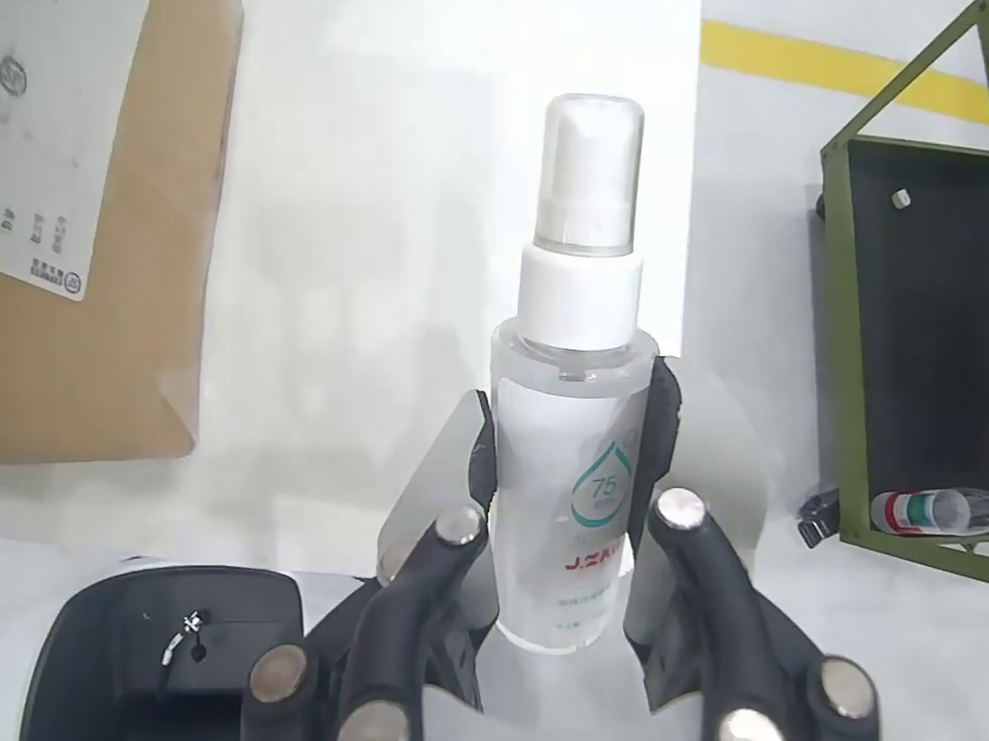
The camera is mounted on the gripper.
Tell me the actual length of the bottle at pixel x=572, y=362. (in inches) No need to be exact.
Approximately 5 inches

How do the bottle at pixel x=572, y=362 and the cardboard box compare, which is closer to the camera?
The bottle

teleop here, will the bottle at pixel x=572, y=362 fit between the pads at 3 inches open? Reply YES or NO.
YES

